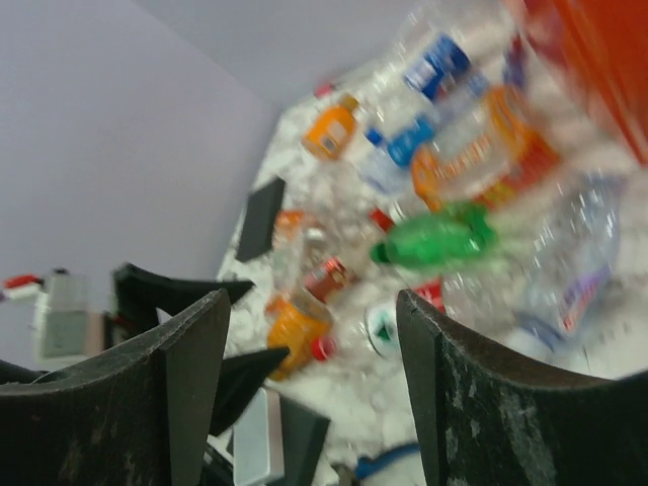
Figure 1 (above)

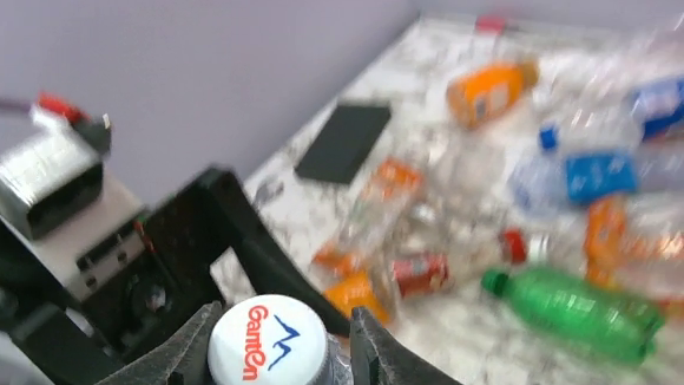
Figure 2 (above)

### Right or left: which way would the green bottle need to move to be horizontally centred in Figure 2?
left

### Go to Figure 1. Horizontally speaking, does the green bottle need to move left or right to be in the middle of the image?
left

